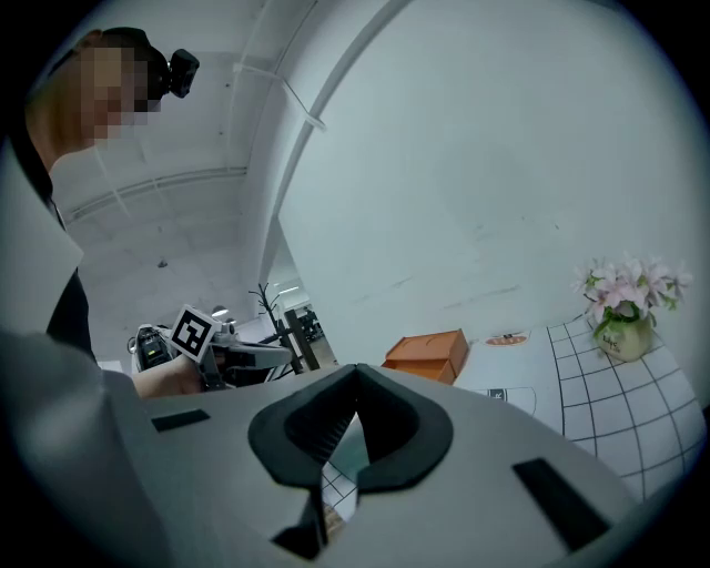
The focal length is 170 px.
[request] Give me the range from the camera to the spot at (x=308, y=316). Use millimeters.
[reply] 4935
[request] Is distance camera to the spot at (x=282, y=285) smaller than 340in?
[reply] Yes
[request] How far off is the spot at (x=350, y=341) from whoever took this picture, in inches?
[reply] 45.6
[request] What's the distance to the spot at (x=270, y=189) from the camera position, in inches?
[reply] 54.3
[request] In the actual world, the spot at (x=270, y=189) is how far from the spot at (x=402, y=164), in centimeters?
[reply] 138.9
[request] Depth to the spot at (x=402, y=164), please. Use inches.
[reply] 20.9
